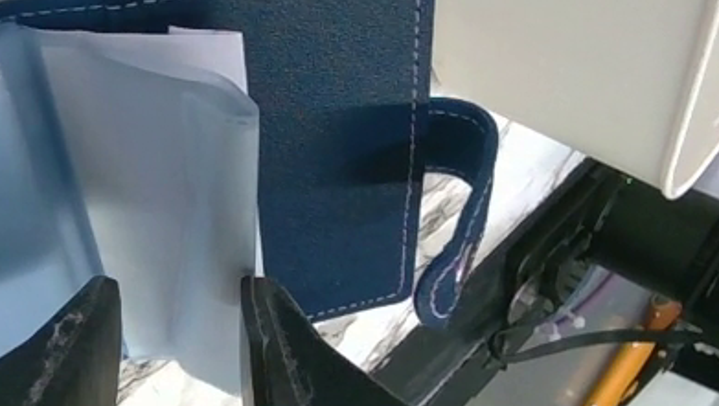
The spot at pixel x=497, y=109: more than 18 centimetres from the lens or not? yep
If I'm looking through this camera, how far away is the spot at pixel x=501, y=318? 45.3 centimetres
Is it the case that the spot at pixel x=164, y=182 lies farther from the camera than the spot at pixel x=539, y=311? nope
